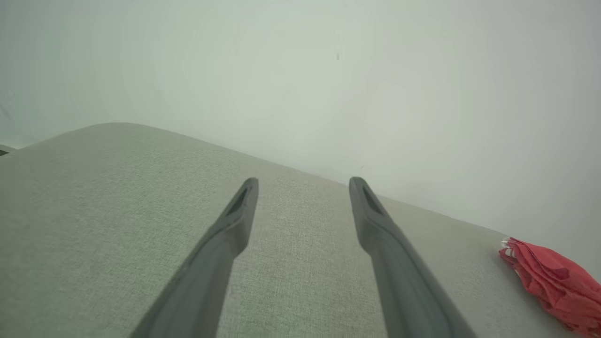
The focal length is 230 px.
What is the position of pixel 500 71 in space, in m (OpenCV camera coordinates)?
(0.501, -0.273, 0.558)

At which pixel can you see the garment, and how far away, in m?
(550, 277), 0.335 m

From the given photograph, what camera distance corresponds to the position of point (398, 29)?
52.8cm

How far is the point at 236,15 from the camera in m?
0.52

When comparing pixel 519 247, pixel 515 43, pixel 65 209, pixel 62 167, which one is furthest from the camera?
pixel 515 43

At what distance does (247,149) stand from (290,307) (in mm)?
510

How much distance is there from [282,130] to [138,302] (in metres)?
0.52

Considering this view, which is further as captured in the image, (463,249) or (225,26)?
(225,26)

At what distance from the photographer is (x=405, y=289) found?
6.1 centimetres

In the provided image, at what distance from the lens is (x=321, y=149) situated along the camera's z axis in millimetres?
660

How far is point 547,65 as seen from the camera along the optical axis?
54.6 cm

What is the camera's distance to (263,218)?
1.024 ft

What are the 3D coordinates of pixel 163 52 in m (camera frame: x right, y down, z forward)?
(-0.346, -0.315, 0.556)

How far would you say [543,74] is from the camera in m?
0.56

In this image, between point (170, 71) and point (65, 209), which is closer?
point (65, 209)

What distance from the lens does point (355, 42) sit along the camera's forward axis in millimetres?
543

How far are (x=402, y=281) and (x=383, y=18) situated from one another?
2.061 feet

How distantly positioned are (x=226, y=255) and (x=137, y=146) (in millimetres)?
418
